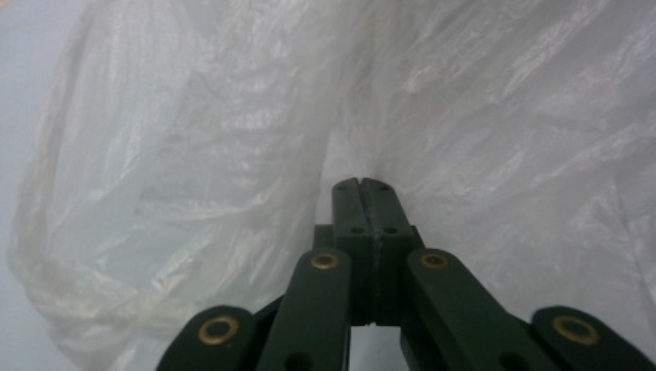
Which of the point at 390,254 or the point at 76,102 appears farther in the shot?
the point at 76,102

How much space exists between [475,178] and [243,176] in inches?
3.81

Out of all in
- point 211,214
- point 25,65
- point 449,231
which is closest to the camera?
point 449,231

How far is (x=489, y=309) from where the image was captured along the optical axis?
0.057m

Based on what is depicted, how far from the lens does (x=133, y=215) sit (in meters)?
0.149

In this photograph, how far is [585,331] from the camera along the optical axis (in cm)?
5.4

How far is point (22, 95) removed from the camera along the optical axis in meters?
0.205

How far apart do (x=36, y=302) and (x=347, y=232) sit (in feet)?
0.422

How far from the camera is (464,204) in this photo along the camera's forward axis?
4.82 inches

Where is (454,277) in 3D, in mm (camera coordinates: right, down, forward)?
(25, 18, 67)

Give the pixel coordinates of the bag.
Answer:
(232, 155)

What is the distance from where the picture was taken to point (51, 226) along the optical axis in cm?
14.9

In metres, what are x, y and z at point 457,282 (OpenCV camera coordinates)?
(0.025, 0.019, 0.065)

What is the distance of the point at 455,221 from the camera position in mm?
121

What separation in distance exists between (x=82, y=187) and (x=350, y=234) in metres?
0.147

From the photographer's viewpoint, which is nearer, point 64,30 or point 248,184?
point 248,184

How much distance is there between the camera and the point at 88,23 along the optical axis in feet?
0.732
